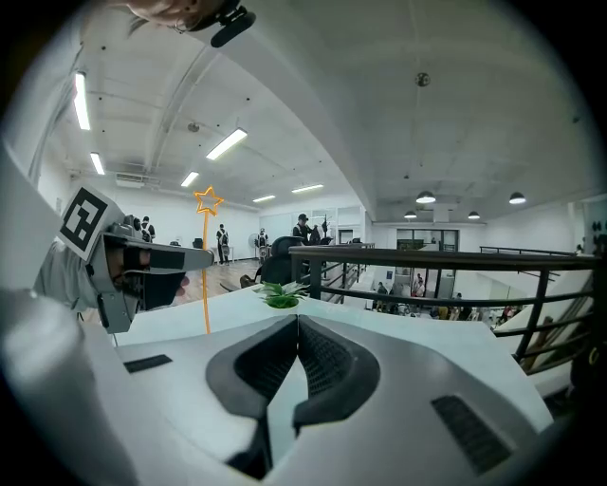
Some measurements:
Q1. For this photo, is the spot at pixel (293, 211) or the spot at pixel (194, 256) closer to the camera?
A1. the spot at pixel (194, 256)

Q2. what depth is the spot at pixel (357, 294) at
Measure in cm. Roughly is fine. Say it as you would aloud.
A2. seventy centimetres

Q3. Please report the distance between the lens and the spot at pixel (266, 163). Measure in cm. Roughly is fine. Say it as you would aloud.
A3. three hundred ninety-nine centimetres

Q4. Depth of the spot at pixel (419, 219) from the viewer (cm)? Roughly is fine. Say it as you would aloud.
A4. four hundred eighty-seven centimetres

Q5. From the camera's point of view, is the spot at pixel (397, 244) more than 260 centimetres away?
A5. yes

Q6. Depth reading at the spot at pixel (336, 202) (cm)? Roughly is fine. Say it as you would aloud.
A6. four hundred ninety-four centimetres

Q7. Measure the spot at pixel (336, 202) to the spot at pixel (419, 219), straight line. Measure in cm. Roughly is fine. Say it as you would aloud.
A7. three hundred sixty-five centimetres

